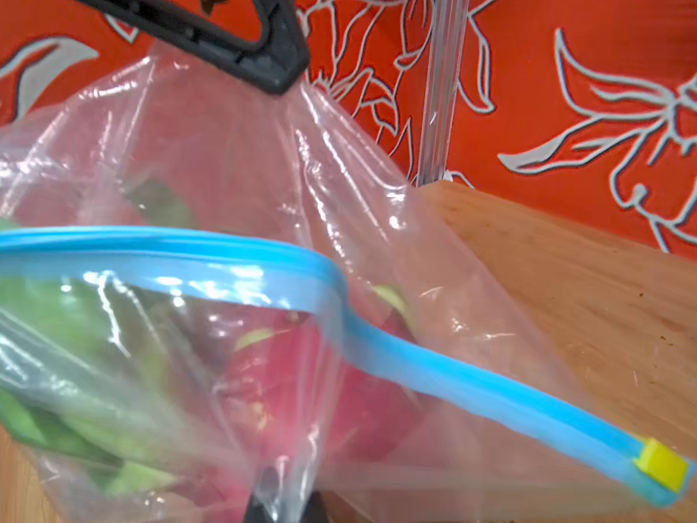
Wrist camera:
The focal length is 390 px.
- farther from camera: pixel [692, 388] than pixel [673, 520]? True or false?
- true
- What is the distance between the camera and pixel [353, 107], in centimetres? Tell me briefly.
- 61.5 cm.
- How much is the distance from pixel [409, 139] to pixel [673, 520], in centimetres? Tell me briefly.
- Just about 58.6 cm.
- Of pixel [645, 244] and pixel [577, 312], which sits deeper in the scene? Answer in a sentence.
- Pixel [645, 244] is deeper.
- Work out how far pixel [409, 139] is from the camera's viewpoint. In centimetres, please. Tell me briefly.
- Roughly 72.2 cm.
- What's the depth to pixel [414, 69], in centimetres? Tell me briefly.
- Somewhere near 66.6 cm.
